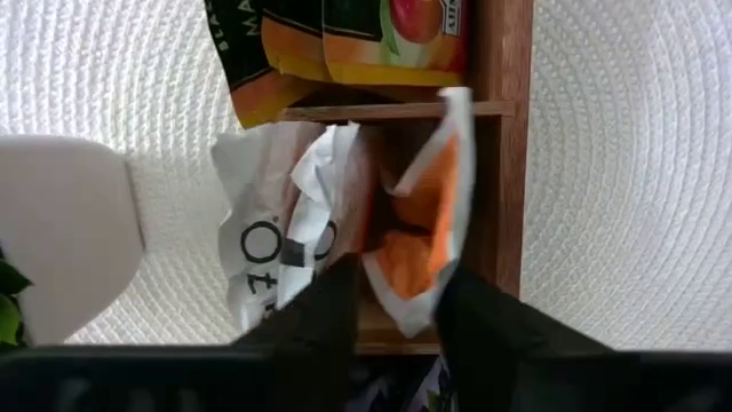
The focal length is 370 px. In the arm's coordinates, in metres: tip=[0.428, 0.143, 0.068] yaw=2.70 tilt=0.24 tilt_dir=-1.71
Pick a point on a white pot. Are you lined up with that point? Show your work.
White pot: at (57, 229)
Spot straight below the gripper: (402, 273)
Error right in the image ≈ -0.104 m
Error up in the image ≈ 0.013 m
Image right, in the arm's axes = (cos(yaw), sin(yaw)) = (cos(2.70), sin(2.70)) = (-0.904, 0.427)
Image up, in the arm's axes = (-sin(yaw), cos(yaw)) = (-0.427, -0.904)
Move = error right * image right + error up * image up = -0.104 * (-0.904, 0.427) + 0.013 * (-0.427, -0.904) = (0.088, -0.056) m
Goal = tip + move = (0.428, 0.143) + (0.088, -0.056) = (0.516, 0.087) m
Distance to move = sqrt(0.088^2 + (-0.056)^2) = 0.104 m
Lined up (within 0.02 m)? 0.104 >= 0.02, so no
